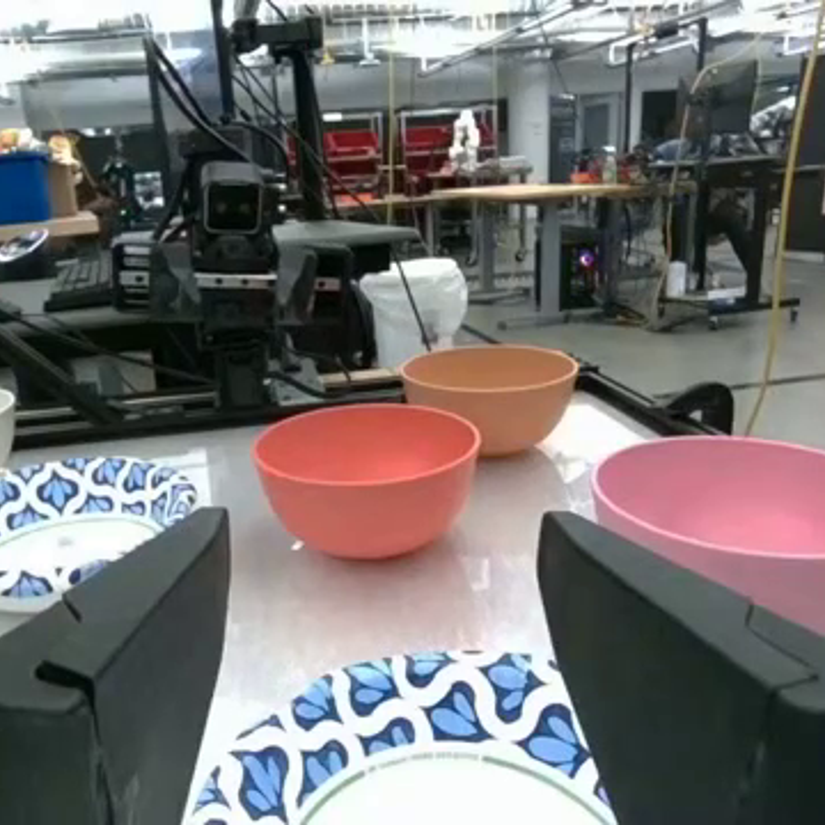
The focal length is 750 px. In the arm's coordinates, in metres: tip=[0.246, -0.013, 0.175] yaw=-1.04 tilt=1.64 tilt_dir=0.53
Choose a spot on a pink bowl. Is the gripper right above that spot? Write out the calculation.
Pink bowl: at (771, 514)
Where the gripper would land: below the image
Gap right in the image ≈ 0.253 m
Gap up in the image ≈ 0.312 m
Image right, in the arm's axes = (cos(yaw), sin(yaw)) = (cos(-1.04), sin(-1.04)) = (0.506, -0.862)
Image up, in the arm's axes = (-sin(yaw), cos(yaw)) = (0.862, 0.506)
Move = gap right × image right + gap up × image up = 0.253 × (0.506, -0.862) + 0.312 × (0.862, 0.506) = (0.397, -0.060) m
New position = tip + move = (0.246, -0.013) + (0.397, -0.060) = (0.643, -0.073) m
Distance to move = √(0.397² + (-0.060)²) = 0.402 m
Lined up (within 0.02 m)? 0.402 ≥ 0.02, so no
